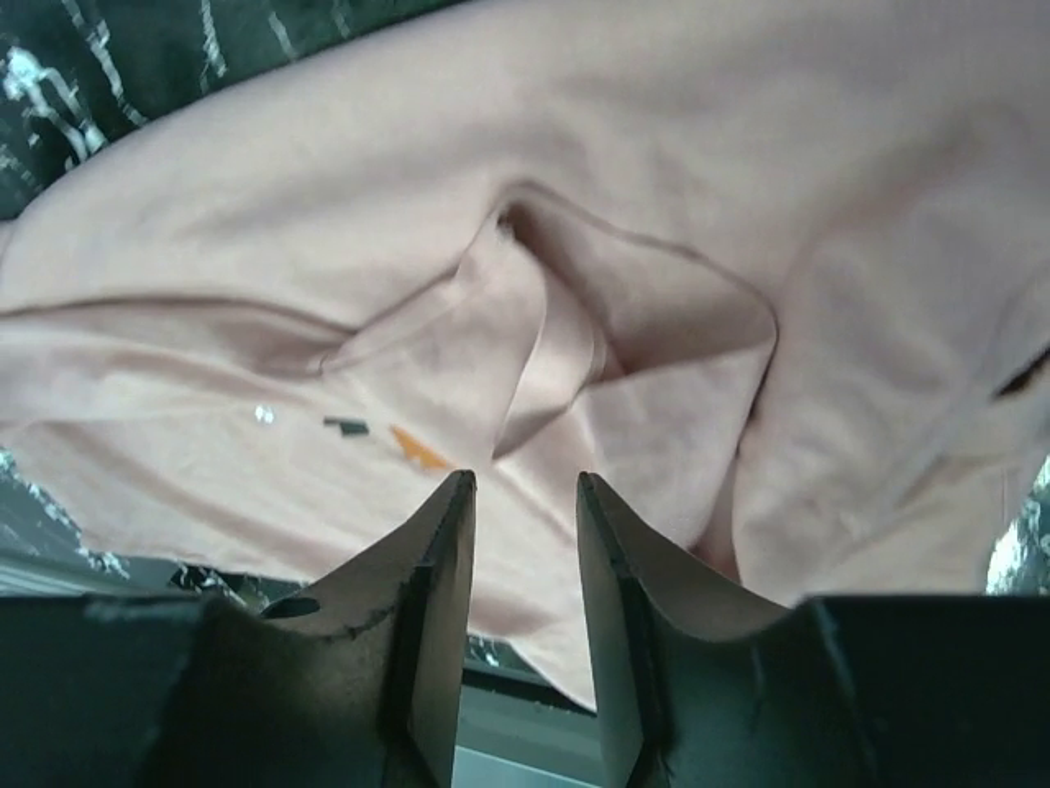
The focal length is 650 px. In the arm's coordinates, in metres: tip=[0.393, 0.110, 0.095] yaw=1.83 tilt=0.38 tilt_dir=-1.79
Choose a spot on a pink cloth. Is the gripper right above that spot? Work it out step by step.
Pink cloth: pixel (712, 253)
Spot straight below the gripper: (596, 333)
Error right in the picture ≈ 0.029 m
Error up in the picture ≈ 0.024 m
Picture right, in the arm's axes = (cos(yaw), sin(yaw)) = (cos(1.83), sin(1.83)) = (-0.256, 0.967)
Picture up, in the arm's axes = (-sin(yaw), cos(yaw)) = (-0.967, -0.256)
Move = error right × picture right + error up × picture up = 0.029 × (-0.256, 0.967) + 0.024 × (-0.967, -0.256) = (-0.031, 0.022) m
New position = tip + move = (0.393, 0.110) + (-0.031, 0.022) = (0.362, 0.132) m
Distance to move = √((-0.031)² + 0.022²) = 0.038 m
Lined up (within 0.02 m)? 0.038 ≥ 0.02, so no
